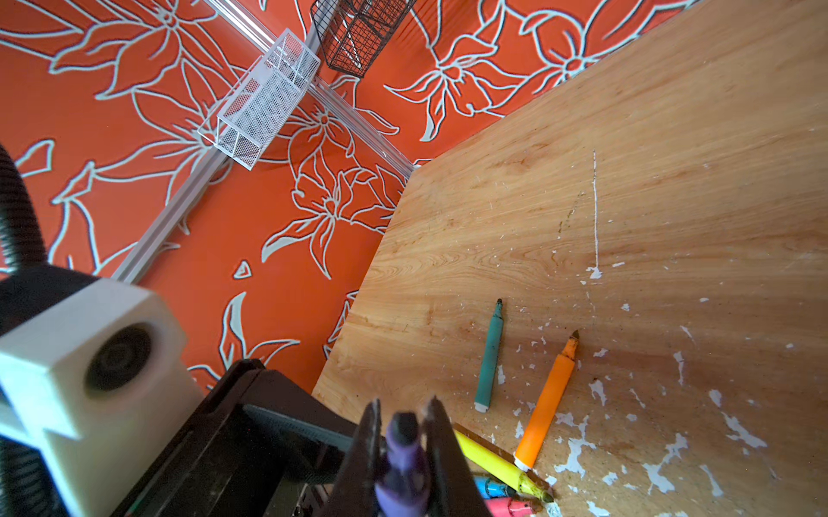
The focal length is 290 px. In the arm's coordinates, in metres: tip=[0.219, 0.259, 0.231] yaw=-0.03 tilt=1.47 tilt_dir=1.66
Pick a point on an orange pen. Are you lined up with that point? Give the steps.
Orange pen: pixel (536, 431)
Going straight down, the gripper lands at: (401, 415)
Offset right in the image ≈ -0.058 m, ignoring height (the point only appears right of the landing spot because of the viewpoint)
Offset up in the image ≈ 0.070 m, ignoring height (the point only appears below the landing spot because of the viewpoint)
Image right, in the arm's axes = (cos(yaw), sin(yaw)) = (cos(-0.03), sin(-0.03)) = (1.000, -0.030)
Image up, in the arm's axes = (-sin(yaw), cos(yaw)) = (0.030, 1.000)
Move = offset right × image right + offset up × image up = -0.058 × (1.000, -0.030) + 0.070 × (0.030, 1.000) = (-0.056, 0.072) m
Goal = tip + move = (0.219, 0.259) + (-0.056, 0.072) = (0.163, 0.331) m
Length of the move = √((-0.056)² + 0.072²) = 0.091 m
Lined up (within 0.02 m)? 0.091 ≥ 0.02, so no
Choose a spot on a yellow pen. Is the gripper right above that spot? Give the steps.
Yellow pen: pixel (498, 467)
Going straight down, the gripper lands at: (401, 415)
Offset right in the image ≈ -0.104 m, ignoring height (the point only appears right of the landing spot because of the viewpoint)
Offset up in the image ≈ 0.057 m, ignoring height (the point only appears below the landing spot because of the viewpoint)
Image right, in the arm's axes = (cos(yaw), sin(yaw)) = (cos(-0.03), sin(-0.03)) = (1.000, -0.030)
Image up, in the arm's axes = (-sin(yaw), cos(yaw)) = (0.030, 1.000)
Move = offset right × image right + offset up × image up = -0.104 × (1.000, -0.030) + 0.057 × (0.030, 1.000) = (-0.102, 0.060) m
Goal = tip + move = (0.219, 0.259) + (-0.102, 0.060) = (0.117, 0.319) m
Length of the move = √((-0.102)² + 0.060²) = 0.118 m
Lined up (within 0.02 m)? 0.118 ≥ 0.02, so no
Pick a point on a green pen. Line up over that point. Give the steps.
Green pen: pixel (496, 325)
Going straight down, the gripper lands at: (401, 415)
Offset right in the image ≈ -0.063 m, ignoring height (the point only appears right of the landing spot because of the viewpoint)
Offset up in the image ≈ 0.183 m
Image right, in the arm's axes = (cos(yaw), sin(yaw)) = (cos(-0.03), sin(-0.03)) = (1.000, -0.030)
Image up, in the arm's axes = (-sin(yaw), cos(yaw)) = (0.030, 1.000)
Move = offset right × image right + offset up × image up = -0.063 × (1.000, -0.030) + 0.183 × (0.030, 1.000) = (-0.058, 0.185) m
Goal = tip + move = (0.219, 0.259) + (-0.058, 0.185) = (0.161, 0.444) m
Length of the move = √((-0.058)² + 0.185²) = 0.194 m
Lined up already (within 0.02 m)? 0.194 ≥ 0.02, so no
